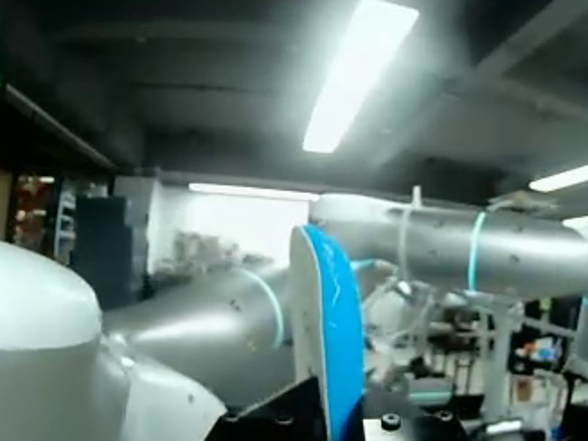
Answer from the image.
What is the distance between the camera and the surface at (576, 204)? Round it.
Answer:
Maybe 16 feet.
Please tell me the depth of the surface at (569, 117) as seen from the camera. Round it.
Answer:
That's 9 feet.
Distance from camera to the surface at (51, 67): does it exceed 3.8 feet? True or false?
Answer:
true
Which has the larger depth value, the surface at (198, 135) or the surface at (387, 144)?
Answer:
The surface at (198, 135), it's more distant.
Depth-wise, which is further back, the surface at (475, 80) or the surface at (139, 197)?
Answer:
The surface at (139, 197) is the farther one.
